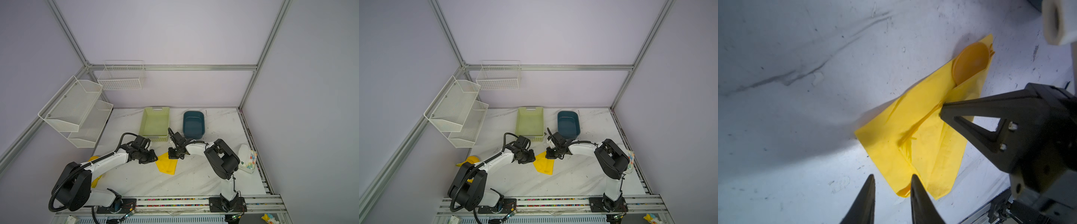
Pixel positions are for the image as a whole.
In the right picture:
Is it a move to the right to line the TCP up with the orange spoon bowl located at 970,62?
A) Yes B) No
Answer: A)
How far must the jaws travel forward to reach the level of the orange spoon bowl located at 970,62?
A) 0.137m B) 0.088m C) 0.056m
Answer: B)
